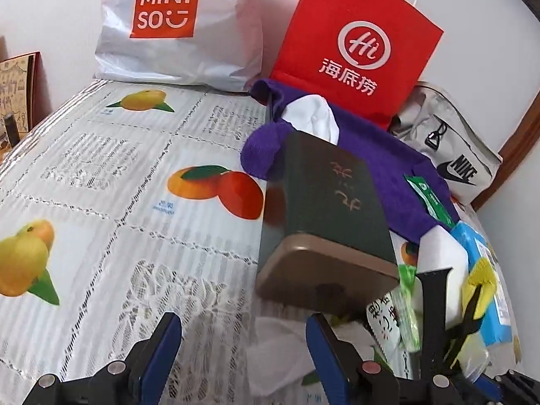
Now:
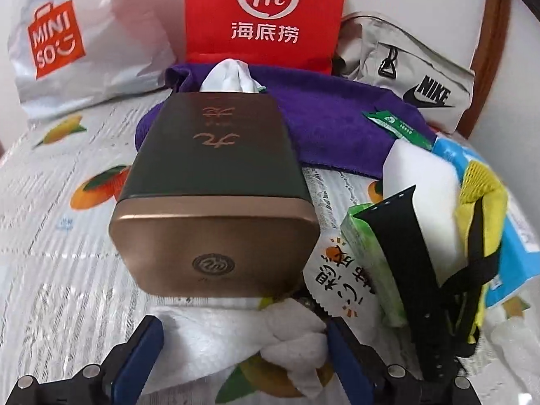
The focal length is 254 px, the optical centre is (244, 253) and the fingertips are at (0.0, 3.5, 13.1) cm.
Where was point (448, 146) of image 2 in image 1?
[465, 230]
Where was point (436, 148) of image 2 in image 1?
[457, 229]
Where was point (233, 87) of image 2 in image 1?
[325, 131]
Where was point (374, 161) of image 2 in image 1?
[411, 227]
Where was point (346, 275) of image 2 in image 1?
[385, 310]
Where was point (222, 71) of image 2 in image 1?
[312, 107]
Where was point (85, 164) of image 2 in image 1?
[178, 149]
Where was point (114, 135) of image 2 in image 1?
[204, 129]
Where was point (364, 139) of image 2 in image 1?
[411, 211]
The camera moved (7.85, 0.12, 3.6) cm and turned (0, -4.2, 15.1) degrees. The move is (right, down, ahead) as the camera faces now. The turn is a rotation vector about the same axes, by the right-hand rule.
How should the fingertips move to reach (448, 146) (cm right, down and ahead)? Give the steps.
In image 1: (465, 230)
Lens distortion: too large to triangulate
Estimated depth ≈ 16.4 cm
Right of the camera ≈ 19.2 cm
Down from the camera ≈ -10.1 cm
Offset = (right, down, depth) − fingertips = (19.2, -10.1, 16.4) − (0.0, 3.5, 13.1) = (19.2, -13.6, 3.3) cm
Would the fingertips close on that exact spot? no
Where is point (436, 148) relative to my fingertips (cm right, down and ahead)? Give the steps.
In image 1: (457, 229)
Lens distortion: too large to triangulate
Estimated depth ≈ 17.7 cm
Right of the camera ≈ 18.7 cm
Down from the camera ≈ -10.1 cm
Offset = (right, down, depth) − fingertips = (18.7, -10.1, 17.7) − (0.0, 3.5, 13.1) = (18.7, -13.6, 4.6) cm
Would the fingertips close on that exact spot? no
